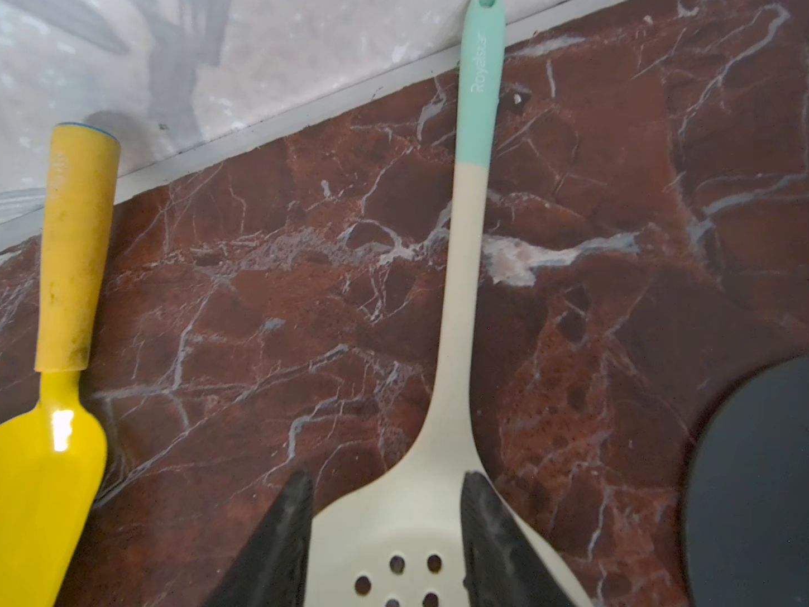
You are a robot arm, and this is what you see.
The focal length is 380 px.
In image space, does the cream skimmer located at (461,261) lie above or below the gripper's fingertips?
above

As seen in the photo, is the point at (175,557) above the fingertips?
no

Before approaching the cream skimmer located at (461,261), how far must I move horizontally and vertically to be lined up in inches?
1.2 inches right, then 1.0 inches up

